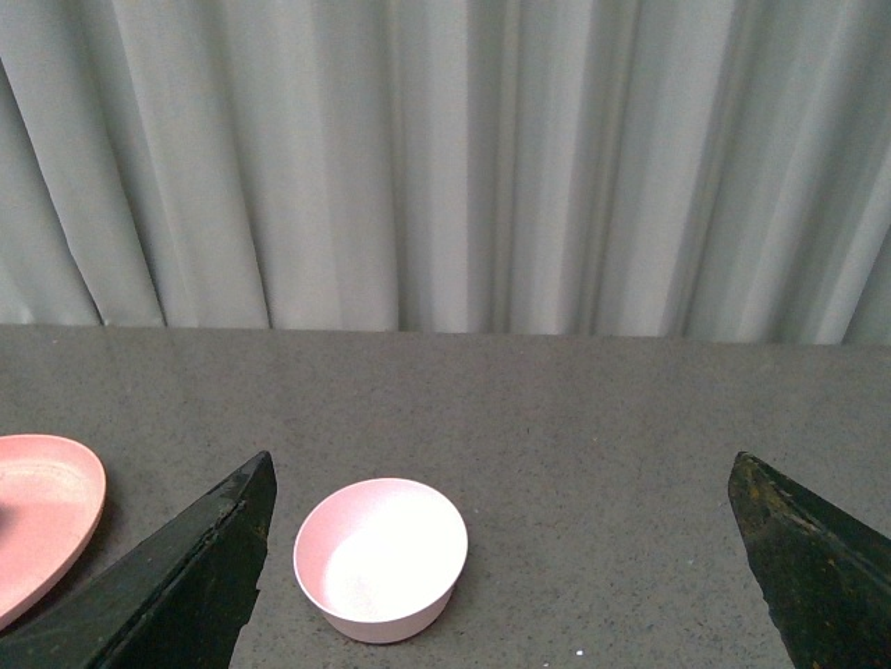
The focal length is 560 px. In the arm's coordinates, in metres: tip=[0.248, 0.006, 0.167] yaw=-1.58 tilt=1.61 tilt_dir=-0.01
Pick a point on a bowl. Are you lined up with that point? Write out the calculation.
Bowl: at (382, 547)
Where the gripper would land if lowered straight down: below the image
Error right in the image ≈ -0.067 m
Error up in the image ≈ 0.236 m
Image right, in the arm's axes = (cos(yaw), sin(yaw)) = (cos(-1.58), sin(-1.58)) = (-0.009, -1.000)
Image up, in the arm's axes = (-sin(yaw), cos(yaw)) = (1.000, -0.009)
Move = error right * image right + error up * image up = -0.067 * (-0.009, -1.000) + 0.236 * (1.000, -0.009) = (0.237, 0.065) m
New position = tip + move = (0.248, 0.006) + (0.237, 0.065) = (0.485, 0.071) m
Length of the move = sqrt(0.237^2 + 0.065^2) = 0.246 m
Lined up (within 0.02 m)? 0.246 >= 0.02, so no
